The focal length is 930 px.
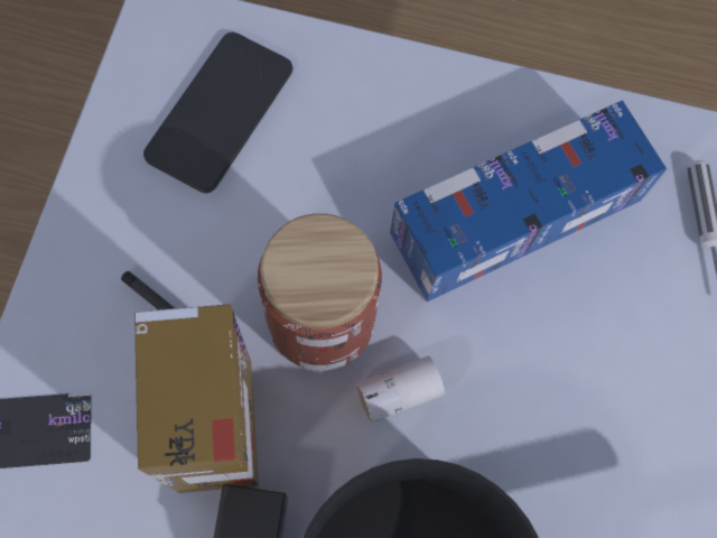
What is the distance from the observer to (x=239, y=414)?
1.916ft

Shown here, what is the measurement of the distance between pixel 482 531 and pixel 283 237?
27.2cm

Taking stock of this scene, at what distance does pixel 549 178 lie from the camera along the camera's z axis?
2.385 feet

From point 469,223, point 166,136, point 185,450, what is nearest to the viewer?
point 185,450

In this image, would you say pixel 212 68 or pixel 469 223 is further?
pixel 212 68

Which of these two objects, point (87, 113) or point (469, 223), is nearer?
point (469, 223)

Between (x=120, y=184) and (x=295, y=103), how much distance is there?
16.6 cm

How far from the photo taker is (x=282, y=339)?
678mm

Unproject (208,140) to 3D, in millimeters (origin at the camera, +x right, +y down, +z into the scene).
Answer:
(-128, -110, 794)

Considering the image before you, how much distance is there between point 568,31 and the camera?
1579mm

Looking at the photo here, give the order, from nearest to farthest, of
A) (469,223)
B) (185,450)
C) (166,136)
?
1. (185,450)
2. (469,223)
3. (166,136)

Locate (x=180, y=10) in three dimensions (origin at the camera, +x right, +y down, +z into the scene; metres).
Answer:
(-0.161, -0.234, 0.844)

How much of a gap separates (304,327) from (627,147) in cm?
30.5

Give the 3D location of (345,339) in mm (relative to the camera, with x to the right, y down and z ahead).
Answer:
(-9, 49, 656)

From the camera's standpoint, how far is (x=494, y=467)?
0.722 metres

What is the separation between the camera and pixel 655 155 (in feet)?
2.415

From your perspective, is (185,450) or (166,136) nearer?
(185,450)

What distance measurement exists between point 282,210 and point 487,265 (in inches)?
7.03

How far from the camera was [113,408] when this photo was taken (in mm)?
728

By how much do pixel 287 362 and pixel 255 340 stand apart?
3.1 centimetres

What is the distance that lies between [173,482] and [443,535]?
0.684 feet

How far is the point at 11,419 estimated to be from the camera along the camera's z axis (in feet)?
2.368

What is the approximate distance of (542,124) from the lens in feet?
2.682
